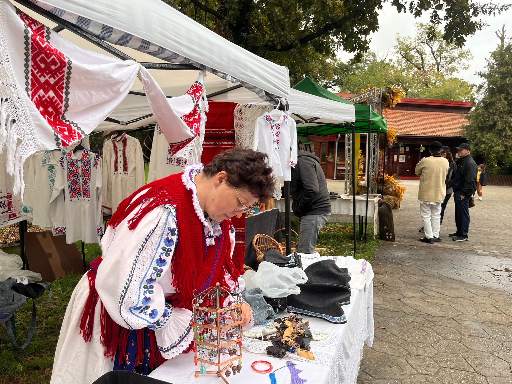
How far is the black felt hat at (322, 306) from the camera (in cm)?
210.7
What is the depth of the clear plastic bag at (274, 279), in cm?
211.1
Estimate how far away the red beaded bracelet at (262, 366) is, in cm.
152.4
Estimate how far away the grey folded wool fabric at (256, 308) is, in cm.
197.4
